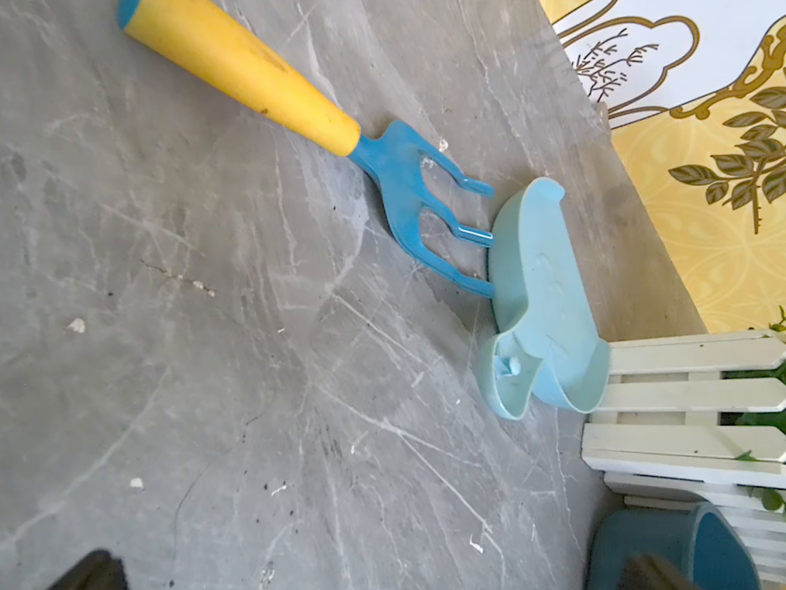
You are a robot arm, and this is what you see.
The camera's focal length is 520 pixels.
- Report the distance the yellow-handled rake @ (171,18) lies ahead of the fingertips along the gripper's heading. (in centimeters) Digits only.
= 13.3
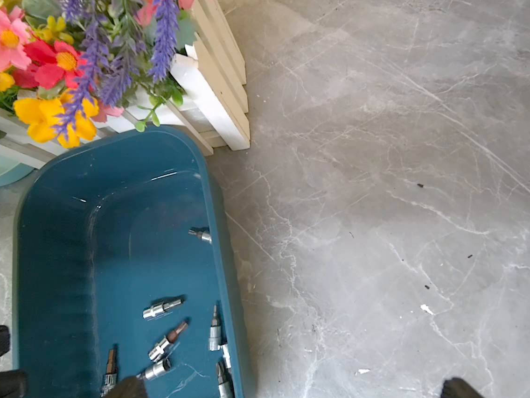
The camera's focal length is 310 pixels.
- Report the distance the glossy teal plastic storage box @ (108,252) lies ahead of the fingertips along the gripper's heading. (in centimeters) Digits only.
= 19.2
